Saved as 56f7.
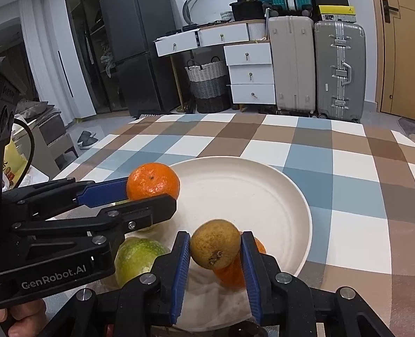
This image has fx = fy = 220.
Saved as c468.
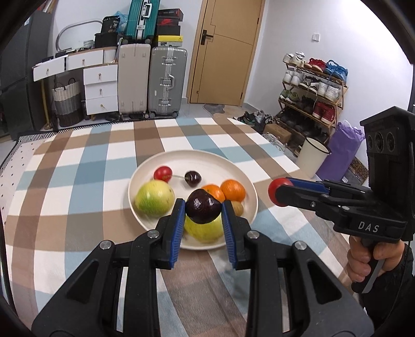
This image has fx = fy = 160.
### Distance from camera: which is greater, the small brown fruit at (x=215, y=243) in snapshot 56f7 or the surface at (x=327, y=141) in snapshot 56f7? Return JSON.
{"answer": "surface at (x=327, y=141) in snapshot 56f7"}

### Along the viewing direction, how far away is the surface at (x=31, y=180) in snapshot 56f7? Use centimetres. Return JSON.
{"answer_cm": 56.6}

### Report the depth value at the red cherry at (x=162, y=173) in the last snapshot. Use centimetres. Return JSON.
{"answer_cm": 26.5}

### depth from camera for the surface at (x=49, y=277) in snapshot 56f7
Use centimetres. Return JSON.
{"answer_cm": 6.7}

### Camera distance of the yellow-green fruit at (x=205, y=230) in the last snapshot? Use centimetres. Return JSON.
{"answer_cm": 17.9}

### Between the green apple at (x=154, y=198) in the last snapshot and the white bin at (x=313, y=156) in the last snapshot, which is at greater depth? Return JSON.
{"answer": "white bin"}

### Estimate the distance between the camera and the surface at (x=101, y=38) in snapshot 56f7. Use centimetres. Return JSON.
{"answer_cm": 215.7}

